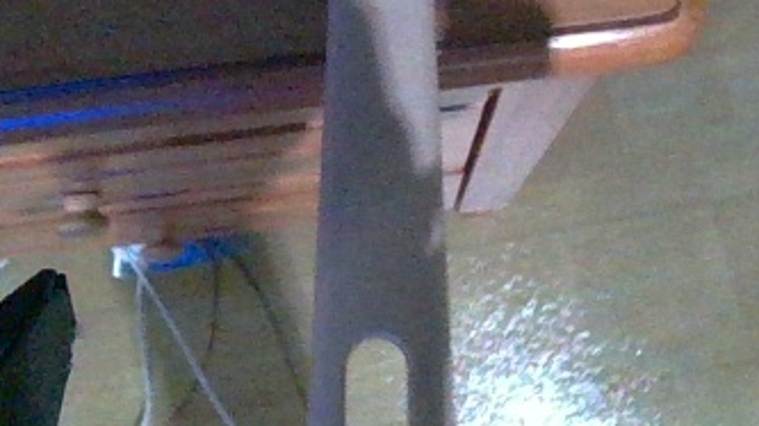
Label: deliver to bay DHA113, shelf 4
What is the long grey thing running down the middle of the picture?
A grey bar with a rounded slot
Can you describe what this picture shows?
A grey slotted bar stands in front of a wooden piece of furniture with cords hanging near it, above a pale floor with a bright patch of light.
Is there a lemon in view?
No, there is no lemon in view.
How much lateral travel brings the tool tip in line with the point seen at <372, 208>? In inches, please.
0.2 in to the left.
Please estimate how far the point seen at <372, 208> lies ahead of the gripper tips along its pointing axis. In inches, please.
Looks like 2.5 in.
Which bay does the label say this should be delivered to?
Bay DHA113
